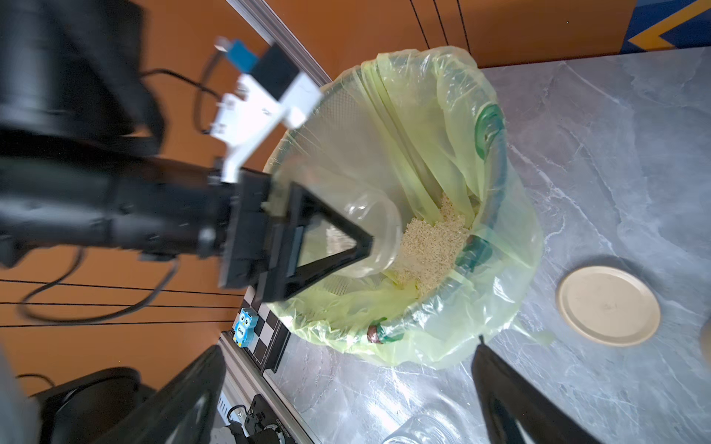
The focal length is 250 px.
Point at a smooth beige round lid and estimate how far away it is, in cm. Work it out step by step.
Location: (608, 306)
Endpoints: (595, 341), (622, 271)
Apparent size = √((622 - 595)² + (341 - 271)²) = 75 px
Physical size ≈ 7.9 cm
Distance = focal length · physical size / apparent size = 250 · 7.9 / 75 = 26.3 cm
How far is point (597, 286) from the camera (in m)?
0.287
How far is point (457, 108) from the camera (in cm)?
18.3
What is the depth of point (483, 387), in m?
0.088
